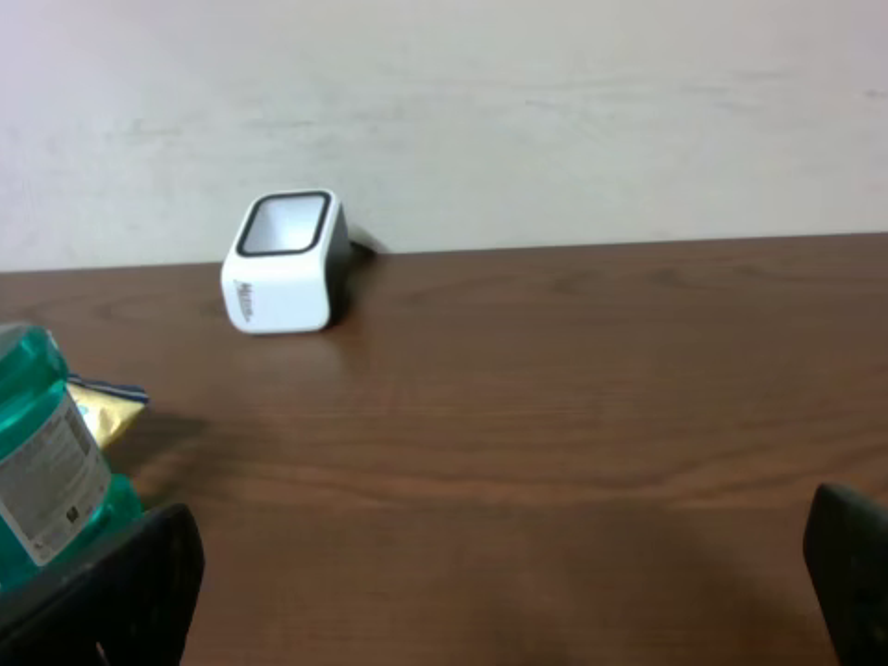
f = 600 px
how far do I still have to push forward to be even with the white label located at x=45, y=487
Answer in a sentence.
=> The fingertips would draw even with the white label located at x=45, y=487 after a forward move of 13.5 cm.
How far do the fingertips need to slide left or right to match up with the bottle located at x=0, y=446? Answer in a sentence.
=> The lateral move that lines the hand up with the bottle located at x=0, y=446 is 19.9 cm to the left.
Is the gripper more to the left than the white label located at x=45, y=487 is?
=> Nope
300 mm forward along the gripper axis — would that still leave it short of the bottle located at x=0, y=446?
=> Nope
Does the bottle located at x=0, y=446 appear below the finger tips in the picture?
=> Nope.
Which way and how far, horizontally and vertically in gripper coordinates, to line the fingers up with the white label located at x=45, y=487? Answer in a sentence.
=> The in-plane displacement from the gripper axis to the white label located at x=45, y=487 amounts to 19.6 cm to the left and 10.0 cm down.
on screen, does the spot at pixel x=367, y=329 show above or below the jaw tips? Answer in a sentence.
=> In the photo, the spot at pixel x=367, y=329 is above the jaw tips.
